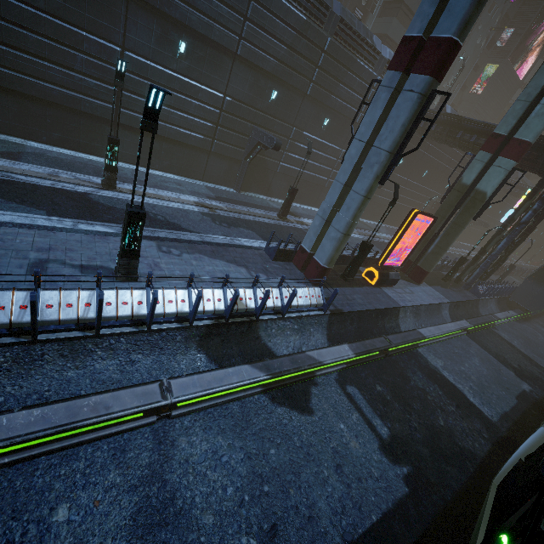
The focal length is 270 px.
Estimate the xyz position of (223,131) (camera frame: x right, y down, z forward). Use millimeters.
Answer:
(-3465, -9972, 19281)

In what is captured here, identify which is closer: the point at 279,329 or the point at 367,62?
the point at 279,329

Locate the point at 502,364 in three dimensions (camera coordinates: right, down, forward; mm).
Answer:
(14384, 5748, 16953)

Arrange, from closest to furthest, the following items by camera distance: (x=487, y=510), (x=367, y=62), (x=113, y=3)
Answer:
1. (x=487, y=510)
2. (x=113, y=3)
3. (x=367, y=62)

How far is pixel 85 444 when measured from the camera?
19.1 ft

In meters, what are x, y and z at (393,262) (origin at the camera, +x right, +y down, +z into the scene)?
(10.12, -0.81, 22.56)

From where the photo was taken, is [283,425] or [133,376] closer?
[133,376]

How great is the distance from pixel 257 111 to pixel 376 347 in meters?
17.7

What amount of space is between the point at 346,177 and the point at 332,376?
8.37 m

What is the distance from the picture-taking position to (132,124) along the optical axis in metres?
16.6

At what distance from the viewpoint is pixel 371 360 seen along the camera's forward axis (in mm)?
11969

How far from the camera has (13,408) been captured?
5766 millimetres

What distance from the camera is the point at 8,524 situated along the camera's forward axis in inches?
180

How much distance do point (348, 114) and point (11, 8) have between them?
2137cm

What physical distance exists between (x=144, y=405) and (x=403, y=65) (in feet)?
44.8

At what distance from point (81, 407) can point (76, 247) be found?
5.71m

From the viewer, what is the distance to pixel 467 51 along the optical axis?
4094 cm

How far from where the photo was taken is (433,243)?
19.1m

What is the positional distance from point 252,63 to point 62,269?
17.3 metres

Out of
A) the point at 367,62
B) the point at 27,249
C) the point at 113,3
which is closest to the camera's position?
the point at 27,249

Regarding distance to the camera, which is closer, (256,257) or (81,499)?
(81,499)

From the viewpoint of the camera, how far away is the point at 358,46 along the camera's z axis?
67.7 feet

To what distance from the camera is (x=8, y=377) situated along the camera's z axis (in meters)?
5.91
